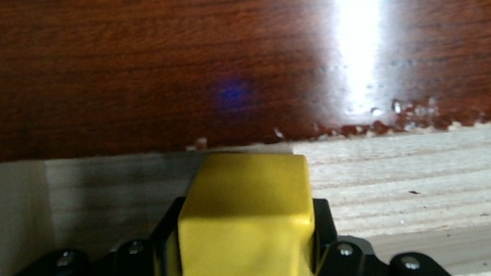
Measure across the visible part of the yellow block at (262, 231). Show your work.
True size ≈ 4.7 cm
Endpoints: (179, 231), (313, 231)
Size in pixels = 313 - 179 = 134 px
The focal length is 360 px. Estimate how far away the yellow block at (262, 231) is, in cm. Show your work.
Depth = focal length * true size / size in pixels = 360 * 4.7 / 134 = 12.6 cm
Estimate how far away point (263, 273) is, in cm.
13.0
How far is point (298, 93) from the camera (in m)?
0.097
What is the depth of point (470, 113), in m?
0.101
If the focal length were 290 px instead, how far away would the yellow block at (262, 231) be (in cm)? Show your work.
Depth = focal length * true size / size in pixels = 290 * 4.7 / 134 = 10.2 cm
